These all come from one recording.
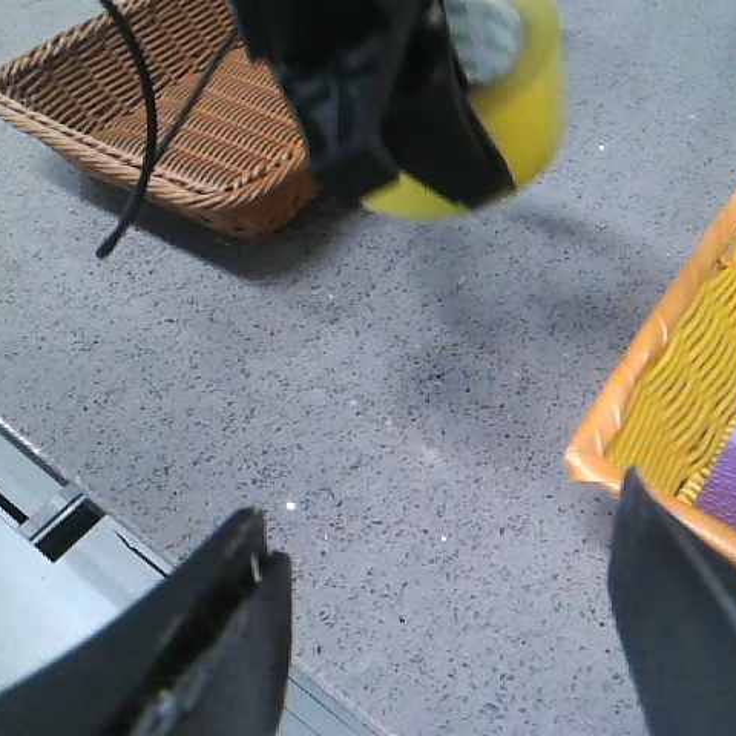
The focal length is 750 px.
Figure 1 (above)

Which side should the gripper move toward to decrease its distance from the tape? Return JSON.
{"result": "right"}
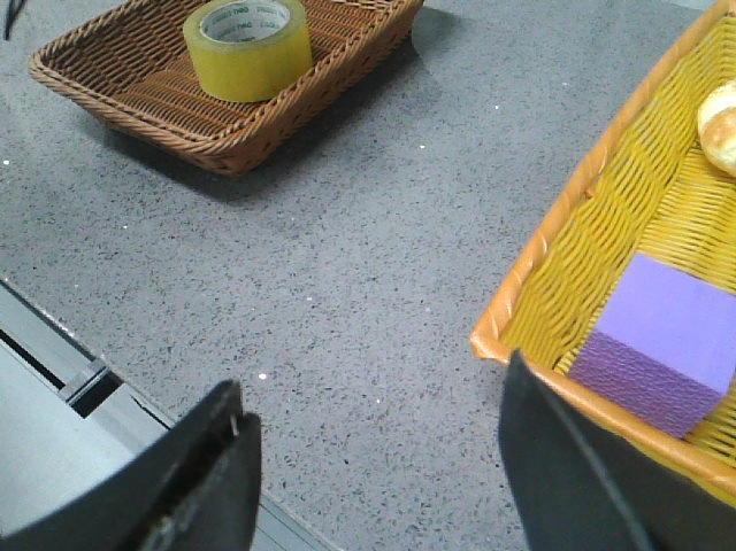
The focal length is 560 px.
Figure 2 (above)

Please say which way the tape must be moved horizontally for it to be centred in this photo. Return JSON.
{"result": "right"}
